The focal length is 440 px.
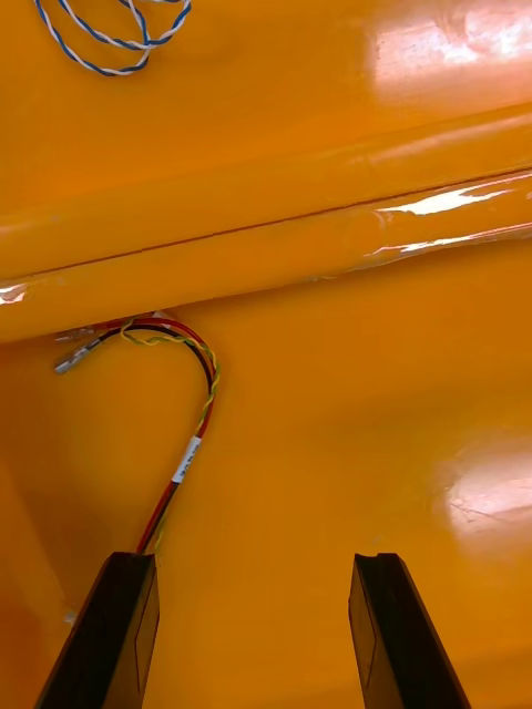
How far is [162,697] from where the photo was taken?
0.234 meters

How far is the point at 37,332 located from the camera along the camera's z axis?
11.4 cm

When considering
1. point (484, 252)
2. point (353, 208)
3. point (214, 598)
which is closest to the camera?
point (353, 208)

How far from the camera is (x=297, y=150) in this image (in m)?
0.164

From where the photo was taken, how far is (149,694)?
0.764ft

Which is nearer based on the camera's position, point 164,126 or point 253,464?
point 164,126

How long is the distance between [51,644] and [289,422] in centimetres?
14.8

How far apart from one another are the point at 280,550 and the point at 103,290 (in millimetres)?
158

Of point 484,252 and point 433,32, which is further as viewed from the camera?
point 484,252

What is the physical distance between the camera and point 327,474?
20.2 centimetres

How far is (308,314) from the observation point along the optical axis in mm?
181

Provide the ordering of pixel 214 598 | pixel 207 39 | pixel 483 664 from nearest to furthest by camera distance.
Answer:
pixel 207 39
pixel 214 598
pixel 483 664

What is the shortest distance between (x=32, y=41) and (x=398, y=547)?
261mm

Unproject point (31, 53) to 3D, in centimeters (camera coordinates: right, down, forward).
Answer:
(-7.8, -10.5, 15.1)

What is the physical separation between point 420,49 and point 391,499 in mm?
187

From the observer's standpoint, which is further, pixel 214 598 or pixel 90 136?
pixel 214 598

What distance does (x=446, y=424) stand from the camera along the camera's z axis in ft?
0.654

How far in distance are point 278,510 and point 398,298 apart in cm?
11.1

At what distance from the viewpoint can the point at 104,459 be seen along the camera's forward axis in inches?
7.60

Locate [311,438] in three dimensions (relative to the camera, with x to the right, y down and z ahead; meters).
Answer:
(0.025, 0.038, 0.197)

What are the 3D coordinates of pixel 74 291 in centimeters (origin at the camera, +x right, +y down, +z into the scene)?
(-4.6, -1.6, 11.1)

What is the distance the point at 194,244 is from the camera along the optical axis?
11.0 cm

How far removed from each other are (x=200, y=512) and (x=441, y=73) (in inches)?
8.11
